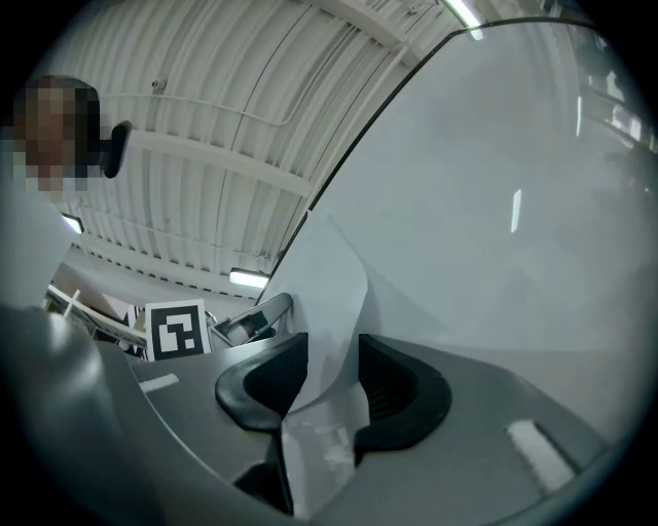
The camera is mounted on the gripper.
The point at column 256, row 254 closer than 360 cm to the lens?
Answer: Yes.
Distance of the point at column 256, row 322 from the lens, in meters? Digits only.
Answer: 0.18
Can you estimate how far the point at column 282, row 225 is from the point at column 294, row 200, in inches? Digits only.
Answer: 11
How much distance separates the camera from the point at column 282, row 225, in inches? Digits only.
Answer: 59
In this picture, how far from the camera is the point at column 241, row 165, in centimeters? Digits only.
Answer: 93
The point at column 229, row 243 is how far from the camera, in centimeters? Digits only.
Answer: 150
